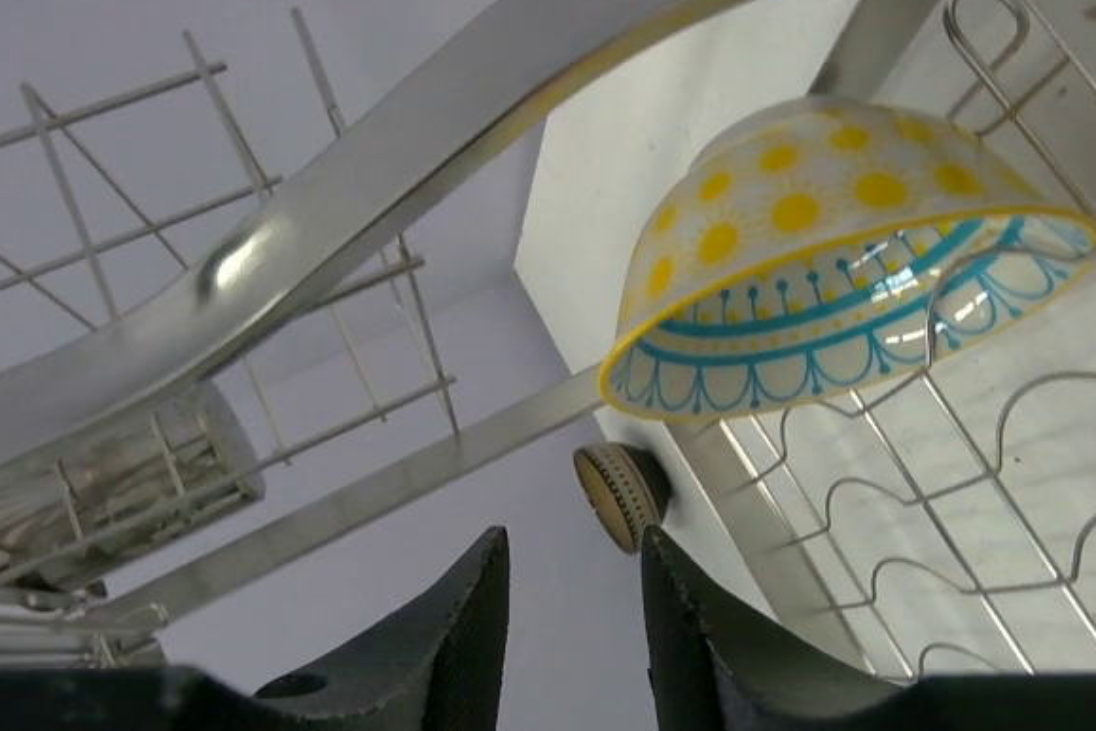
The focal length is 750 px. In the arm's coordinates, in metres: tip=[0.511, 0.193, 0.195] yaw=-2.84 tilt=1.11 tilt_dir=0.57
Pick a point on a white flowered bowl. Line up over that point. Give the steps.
White flowered bowl: pixel (820, 288)
Spot straight below the gripper: (1083, 278)
Gap right in the picture ~ -0.052 m
Gap up in the picture ~ -0.052 m
Picture right, in the arm's axes = (cos(yaw), sin(yaw)) = (cos(-2.84), sin(-2.84)) = (-0.955, -0.297)
Picture up, in the arm's axes = (-sin(yaw), cos(yaw)) = (0.297, -0.955)
Move = gap right * picture right + gap up * picture up = -0.052 * (-0.955, -0.297) + (-0.052) * (0.297, -0.955) = (0.034, 0.065) m
Goal = tip + move = (0.511, 0.193) + (0.034, 0.065) = (0.545, 0.258) m
Length of the move = sqrt(0.034**2 + 0.065**2) = 0.073 m
Lined up to begin with (within 0.02 m)? 0.073 >= 0.02, so no
